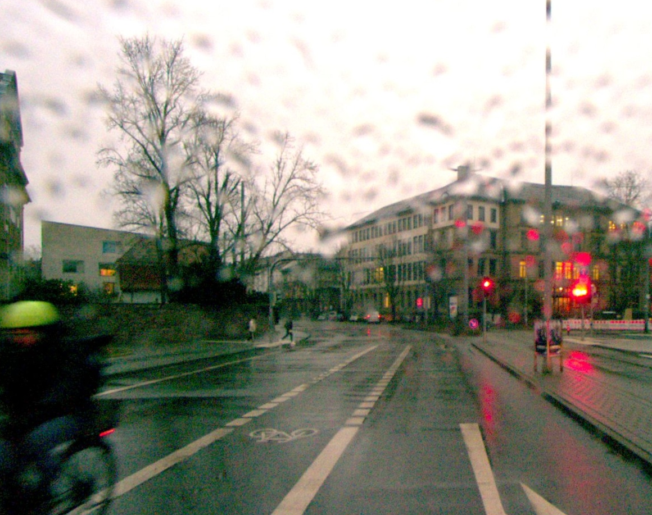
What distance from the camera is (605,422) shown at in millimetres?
6239

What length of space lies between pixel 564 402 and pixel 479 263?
71.7m

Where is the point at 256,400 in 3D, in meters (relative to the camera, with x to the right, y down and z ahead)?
(-1.33, 2.99, 10.91)

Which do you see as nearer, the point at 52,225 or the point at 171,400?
the point at 171,400

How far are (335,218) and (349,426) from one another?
101 feet

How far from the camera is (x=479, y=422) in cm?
739

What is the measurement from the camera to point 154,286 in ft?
223

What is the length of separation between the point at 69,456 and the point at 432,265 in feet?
229

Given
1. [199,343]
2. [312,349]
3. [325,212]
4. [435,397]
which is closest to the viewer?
[435,397]

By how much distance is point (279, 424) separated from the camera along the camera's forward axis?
8.16m

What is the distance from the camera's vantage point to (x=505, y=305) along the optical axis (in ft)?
227

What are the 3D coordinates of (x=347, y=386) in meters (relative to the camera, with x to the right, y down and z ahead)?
(0.63, 3.11, 12.27)

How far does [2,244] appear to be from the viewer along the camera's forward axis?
47680 millimetres

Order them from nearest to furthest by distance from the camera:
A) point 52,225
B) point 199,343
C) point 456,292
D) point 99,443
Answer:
point 99,443
point 199,343
point 456,292
point 52,225

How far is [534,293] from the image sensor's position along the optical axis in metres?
64.6

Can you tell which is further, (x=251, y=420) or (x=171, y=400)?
(x=171, y=400)

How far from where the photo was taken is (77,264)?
87.4m

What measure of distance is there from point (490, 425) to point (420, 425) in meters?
1.06

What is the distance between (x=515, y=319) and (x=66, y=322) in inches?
2168

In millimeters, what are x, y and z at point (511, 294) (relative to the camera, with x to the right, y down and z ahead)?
(27528, 5138, 70821)

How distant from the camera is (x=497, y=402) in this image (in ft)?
29.1

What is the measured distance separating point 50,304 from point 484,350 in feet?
68.7

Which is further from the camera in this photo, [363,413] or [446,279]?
[446,279]
